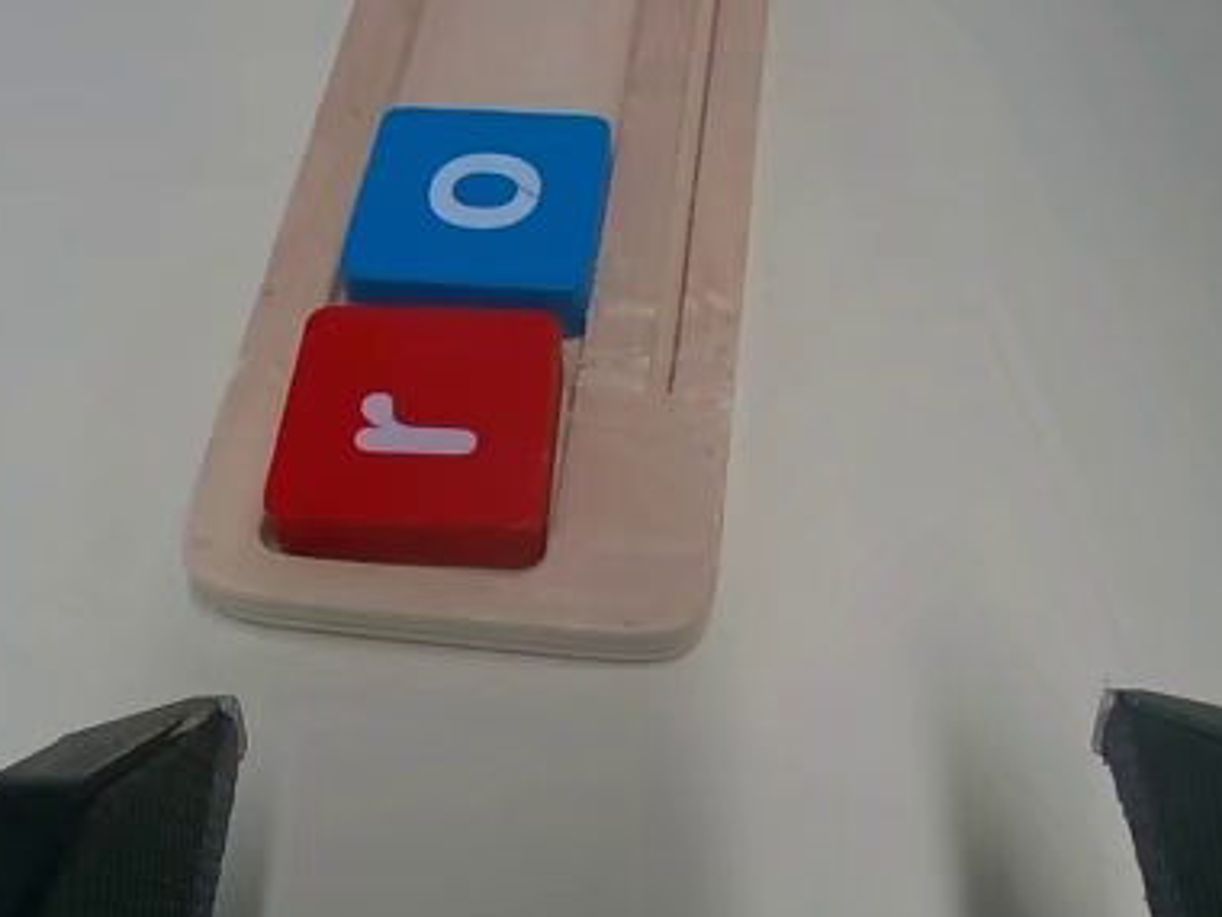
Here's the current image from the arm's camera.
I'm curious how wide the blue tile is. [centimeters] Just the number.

2.8

